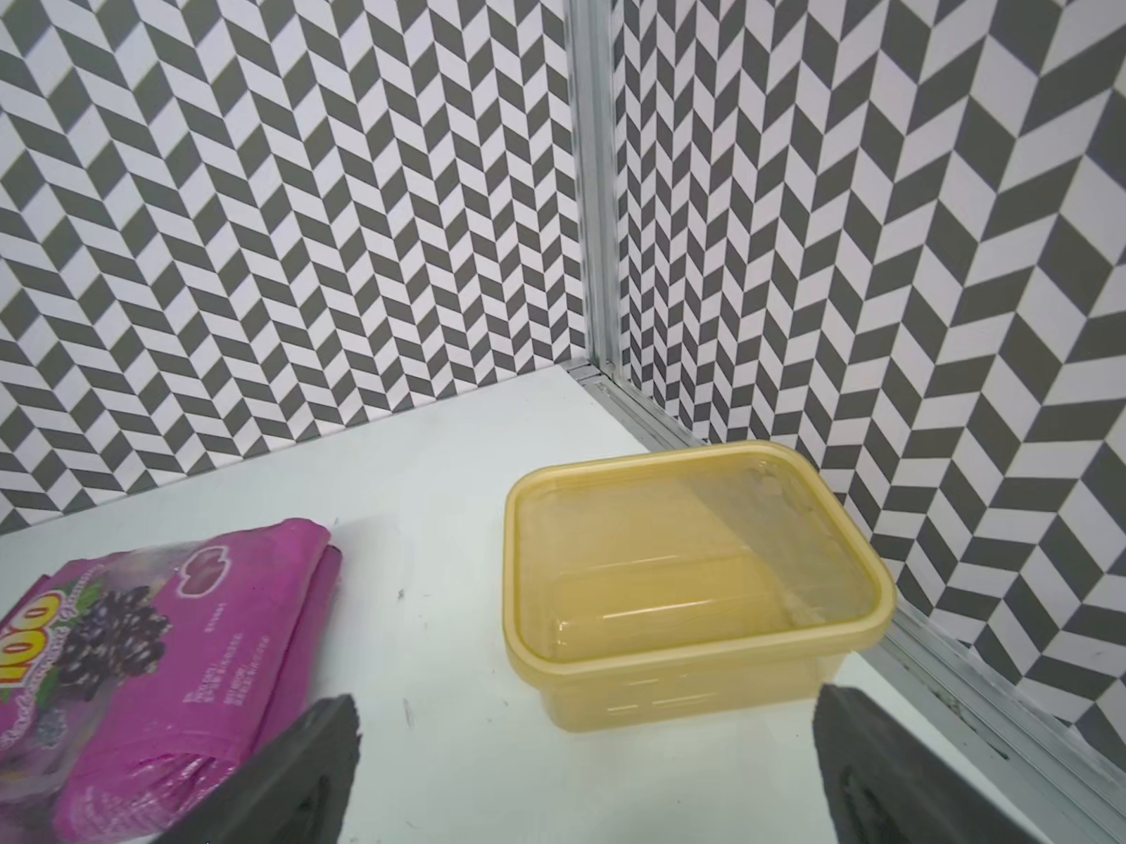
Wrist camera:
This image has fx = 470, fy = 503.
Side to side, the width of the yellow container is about seventeen centimetres.
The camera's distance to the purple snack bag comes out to twenty-three centimetres.
